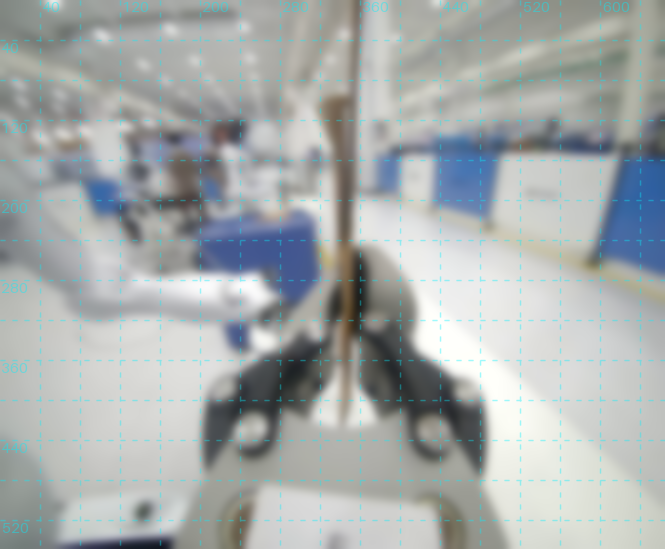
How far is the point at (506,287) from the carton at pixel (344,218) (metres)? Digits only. 2.70
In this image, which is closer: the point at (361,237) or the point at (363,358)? point at (363,358)
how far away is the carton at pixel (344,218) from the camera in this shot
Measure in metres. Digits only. 0.10
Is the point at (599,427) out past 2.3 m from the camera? no
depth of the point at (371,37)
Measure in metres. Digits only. 3.62
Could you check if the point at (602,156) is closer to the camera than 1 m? no
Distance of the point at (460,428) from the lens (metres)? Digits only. 0.06
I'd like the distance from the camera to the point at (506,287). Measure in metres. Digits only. 2.31
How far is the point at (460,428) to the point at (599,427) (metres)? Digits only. 1.73
